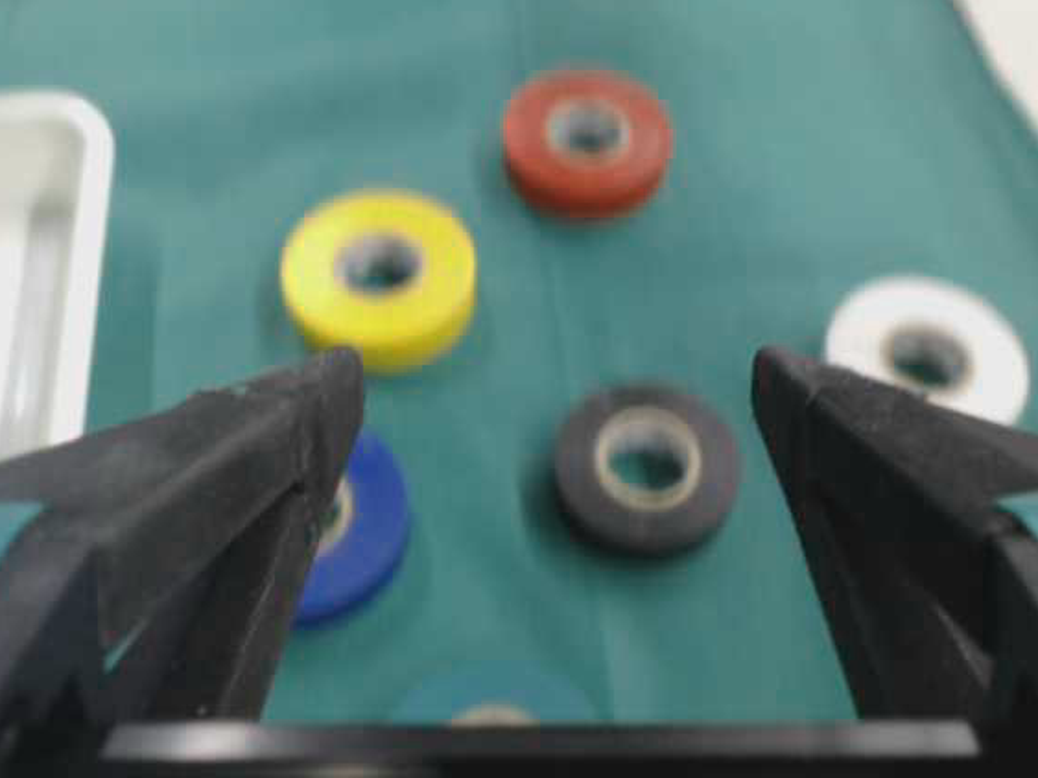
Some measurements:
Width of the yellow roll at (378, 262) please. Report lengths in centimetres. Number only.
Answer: 7.5
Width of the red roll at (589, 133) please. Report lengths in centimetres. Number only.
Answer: 7.3
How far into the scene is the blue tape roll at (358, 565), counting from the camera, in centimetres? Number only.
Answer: 38.4
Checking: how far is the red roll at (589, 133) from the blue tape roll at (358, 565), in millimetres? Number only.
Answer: 227
